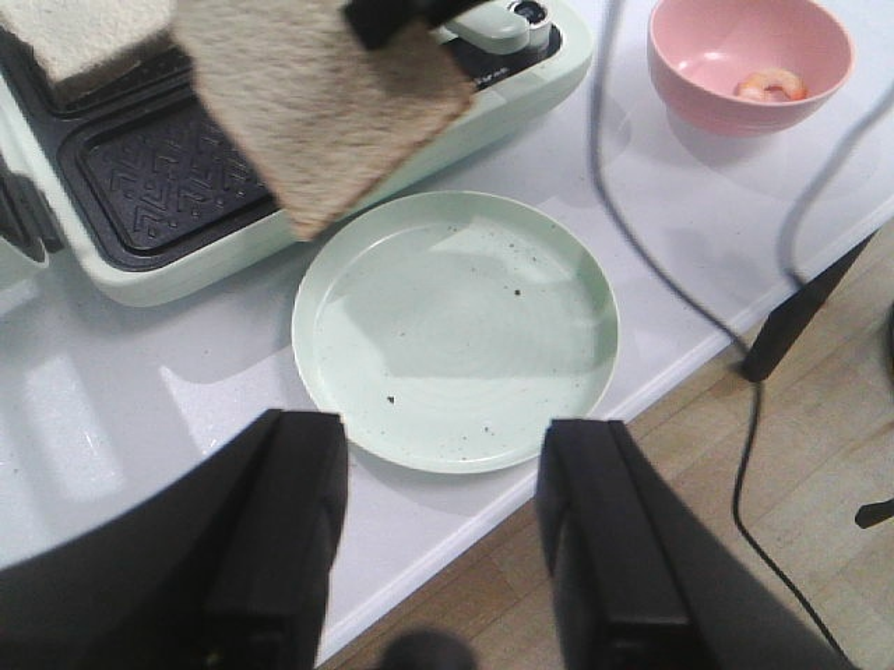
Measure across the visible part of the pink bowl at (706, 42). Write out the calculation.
Physical span ≈ 13.1 cm
Edges: (650, 68), (851, 68)
Span in pixels = 851 - 650 = 201 px
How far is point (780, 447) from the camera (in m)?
1.176
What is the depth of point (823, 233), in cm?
44.6
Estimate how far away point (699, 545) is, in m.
0.082
